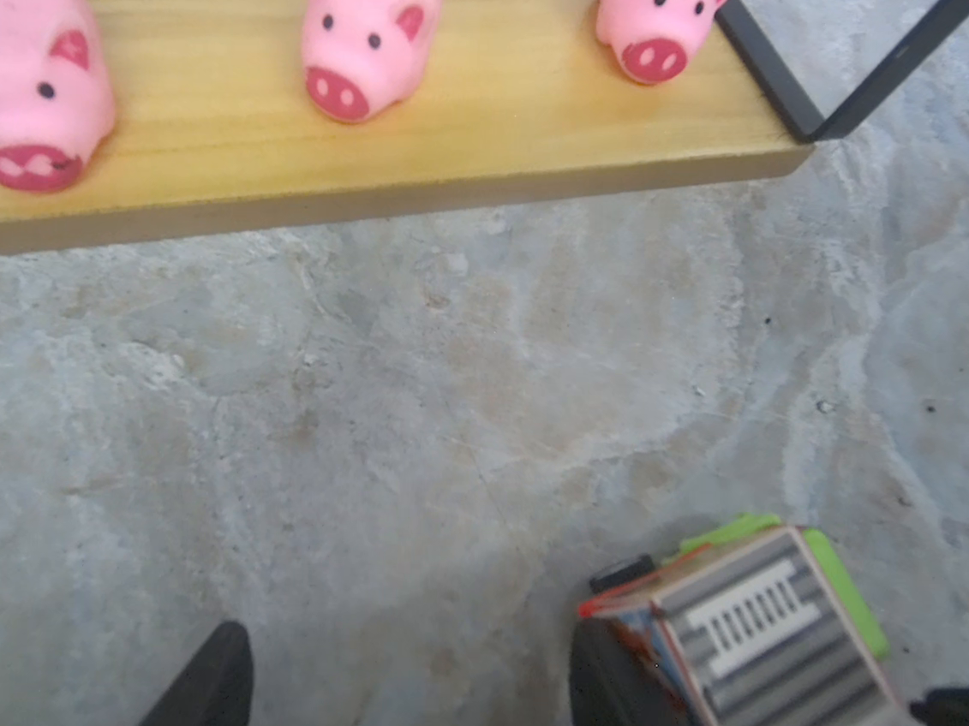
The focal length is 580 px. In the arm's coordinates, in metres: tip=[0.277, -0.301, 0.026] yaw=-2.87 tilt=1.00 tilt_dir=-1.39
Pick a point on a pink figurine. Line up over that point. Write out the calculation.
Pink figurine: pixel (10, 58)
Spot straight below the gripper: (397, 654)
Error right in the picture ≈ -0.078 m
Error up in the picture ≈ 0.090 m
Picture right, in the arm's axes = (cos(yaw), sin(yaw)) = (cos(-2.87), sin(-2.87)) = (-0.963, -0.268)
Picture up, in the arm's axes = (-sin(yaw), cos(yaw)) = (0.268, -0.963)
Move = error right * picture right + error up * picture up = -0.078 * (-0.963, -0.268) + 0.090 * (0.268, -0.963) = (0.099, -0.066) m
Target = tip + move = (0.277, -0.301) + (0.099, -0.066) = (0.376, -0.367) m
Length of the move = sqrt(0.099^2 + (-0.066)^2) = 0.119 m
Already lined up (within 0.02 m)? 0.119 >= 0.02, so no
